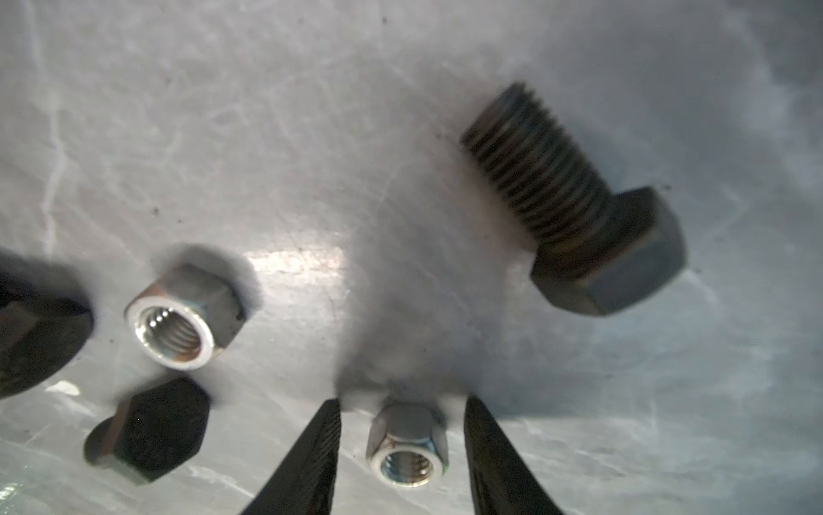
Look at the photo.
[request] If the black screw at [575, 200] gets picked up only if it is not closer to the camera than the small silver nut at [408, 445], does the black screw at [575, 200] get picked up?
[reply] No.
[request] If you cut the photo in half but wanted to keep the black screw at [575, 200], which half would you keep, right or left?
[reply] Right.
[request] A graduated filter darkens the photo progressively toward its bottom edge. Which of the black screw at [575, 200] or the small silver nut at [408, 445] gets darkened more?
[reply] The small silver nut.
